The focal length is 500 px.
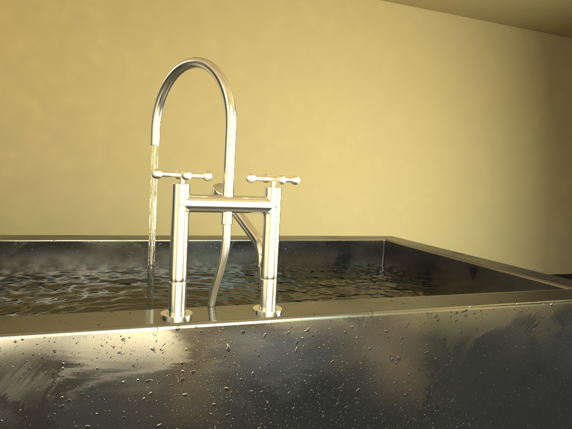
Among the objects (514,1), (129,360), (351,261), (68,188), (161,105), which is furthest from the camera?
(514,1)

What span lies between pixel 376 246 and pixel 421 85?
3.26 meters

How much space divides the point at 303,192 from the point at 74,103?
2.03 metres

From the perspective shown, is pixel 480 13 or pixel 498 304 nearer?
pixel 498 304

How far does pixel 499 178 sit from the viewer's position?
17.4 feet

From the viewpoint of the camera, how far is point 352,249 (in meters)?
2.01

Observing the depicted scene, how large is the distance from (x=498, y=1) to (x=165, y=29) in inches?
118

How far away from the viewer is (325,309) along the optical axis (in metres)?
0.93

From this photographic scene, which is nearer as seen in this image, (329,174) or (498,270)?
(498,270)

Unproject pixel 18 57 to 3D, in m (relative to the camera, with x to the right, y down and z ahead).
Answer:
(-1.96, -1.09, 3.62)

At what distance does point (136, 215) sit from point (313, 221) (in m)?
1.57

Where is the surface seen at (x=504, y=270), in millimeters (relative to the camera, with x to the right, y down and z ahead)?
(642, 186, 1458)

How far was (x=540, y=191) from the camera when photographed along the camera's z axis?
552 cm

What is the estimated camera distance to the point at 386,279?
5.96 ft

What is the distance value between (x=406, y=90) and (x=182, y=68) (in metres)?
4.19

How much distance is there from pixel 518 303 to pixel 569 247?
5469 mm

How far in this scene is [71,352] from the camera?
0.75 meters

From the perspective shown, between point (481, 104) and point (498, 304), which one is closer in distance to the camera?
point (498, 304)

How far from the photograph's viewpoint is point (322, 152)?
4.54 m

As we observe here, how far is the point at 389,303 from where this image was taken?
1.00m

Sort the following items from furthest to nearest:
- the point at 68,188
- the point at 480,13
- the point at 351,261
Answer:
the point at 480,13, the point at 68,188, the point at 351,261

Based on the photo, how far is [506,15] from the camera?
487 centimetres

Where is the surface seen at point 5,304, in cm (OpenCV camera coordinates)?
(-70, 25, 124)
